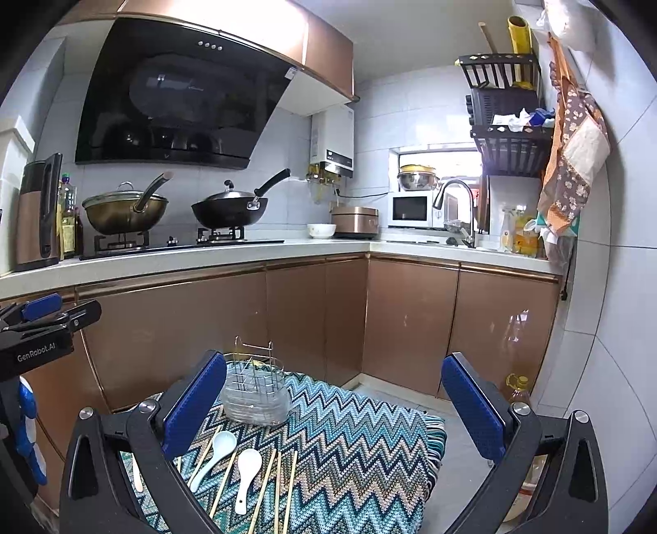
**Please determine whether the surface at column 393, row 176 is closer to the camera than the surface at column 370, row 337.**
no

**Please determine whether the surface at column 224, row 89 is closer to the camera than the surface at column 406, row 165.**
yes

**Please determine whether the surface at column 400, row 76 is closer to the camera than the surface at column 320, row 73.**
no

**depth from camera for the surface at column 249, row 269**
0.72 m

